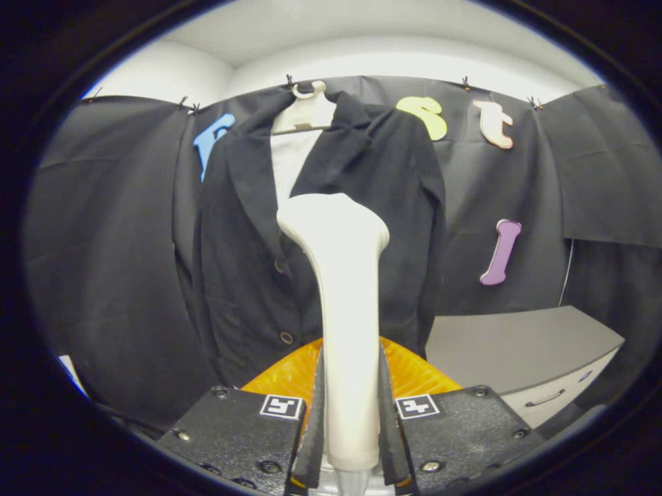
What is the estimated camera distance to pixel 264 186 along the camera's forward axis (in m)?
0.32

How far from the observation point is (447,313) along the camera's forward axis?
757 mm

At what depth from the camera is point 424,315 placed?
0.988 feet

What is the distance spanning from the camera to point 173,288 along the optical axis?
820mm

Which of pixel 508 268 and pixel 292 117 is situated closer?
pixel 292 117

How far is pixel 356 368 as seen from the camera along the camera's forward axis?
0.10 metres

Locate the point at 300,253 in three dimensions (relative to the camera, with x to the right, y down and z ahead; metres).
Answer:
(-0.043, 0.008, 0.307)

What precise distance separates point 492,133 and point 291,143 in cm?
82.6

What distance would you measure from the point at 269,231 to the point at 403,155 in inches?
9.07

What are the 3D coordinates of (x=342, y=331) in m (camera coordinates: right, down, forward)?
(0.005, 0.053, 0.114)

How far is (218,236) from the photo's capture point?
1.087 ft

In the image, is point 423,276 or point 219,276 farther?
point 219,276

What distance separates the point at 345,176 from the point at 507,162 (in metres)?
0.80

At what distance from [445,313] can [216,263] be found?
2.662 feet

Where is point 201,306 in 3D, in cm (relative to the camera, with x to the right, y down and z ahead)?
(-25.7, 12.7, 36.5)

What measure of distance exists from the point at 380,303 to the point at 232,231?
0.826 feet

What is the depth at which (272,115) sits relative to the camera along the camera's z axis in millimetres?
324

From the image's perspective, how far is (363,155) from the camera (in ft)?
0.95

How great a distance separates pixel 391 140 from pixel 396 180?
0.267 feet

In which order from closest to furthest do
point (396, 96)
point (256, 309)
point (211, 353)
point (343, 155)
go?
point (343, 155) < point (256, 309) < point (211, 353) < point (396, 96)

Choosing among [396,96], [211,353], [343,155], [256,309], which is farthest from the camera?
[396,96]

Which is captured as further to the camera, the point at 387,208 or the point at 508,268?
the point at 508,268

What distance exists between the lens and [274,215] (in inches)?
12.08
